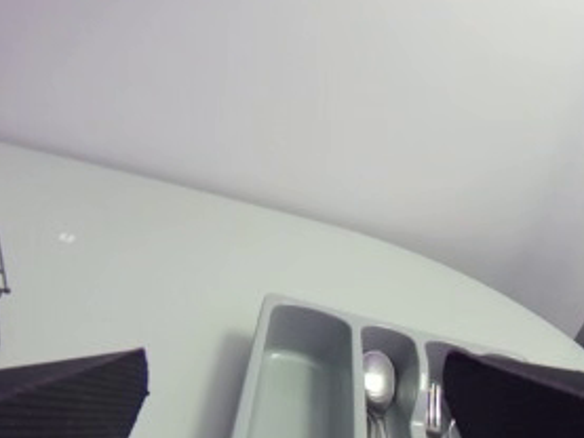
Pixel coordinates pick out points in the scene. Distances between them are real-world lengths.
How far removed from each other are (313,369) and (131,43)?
1.943ft

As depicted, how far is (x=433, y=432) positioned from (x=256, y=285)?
0.898 feet

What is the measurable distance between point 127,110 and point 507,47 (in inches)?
25.48

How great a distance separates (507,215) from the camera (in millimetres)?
820

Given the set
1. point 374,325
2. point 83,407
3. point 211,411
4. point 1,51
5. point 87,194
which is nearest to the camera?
point 83,407

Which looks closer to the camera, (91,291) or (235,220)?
(91,291)

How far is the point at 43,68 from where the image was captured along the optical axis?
73.9 centimetres

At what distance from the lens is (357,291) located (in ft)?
2.036

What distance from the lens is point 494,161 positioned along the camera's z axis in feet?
2.572

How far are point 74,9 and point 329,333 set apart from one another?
671 mm

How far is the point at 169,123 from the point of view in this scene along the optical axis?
2.548ft

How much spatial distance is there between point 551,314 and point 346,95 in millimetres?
629

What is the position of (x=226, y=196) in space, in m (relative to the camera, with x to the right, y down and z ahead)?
(-0.112, -0.038, 0.821)

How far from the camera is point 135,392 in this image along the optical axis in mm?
91

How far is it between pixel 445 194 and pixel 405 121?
15.1cm

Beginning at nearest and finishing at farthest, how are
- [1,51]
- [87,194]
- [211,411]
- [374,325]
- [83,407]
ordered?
1. [83,407]
2. [211,411]
3. [374,325]
4. [87,194]
5. [1,51]

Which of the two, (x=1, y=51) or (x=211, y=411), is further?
(x=1, y=51)

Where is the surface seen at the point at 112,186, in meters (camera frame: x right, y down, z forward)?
(-0.283, -0.053, 0.722)

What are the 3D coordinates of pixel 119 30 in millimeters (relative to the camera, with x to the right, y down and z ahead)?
(-286, -315, 717)

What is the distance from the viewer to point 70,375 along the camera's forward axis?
6.7 cm

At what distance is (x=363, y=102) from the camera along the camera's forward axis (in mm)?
755

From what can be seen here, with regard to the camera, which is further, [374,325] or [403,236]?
[403,236]

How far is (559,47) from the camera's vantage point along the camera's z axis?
70.0 centimetres
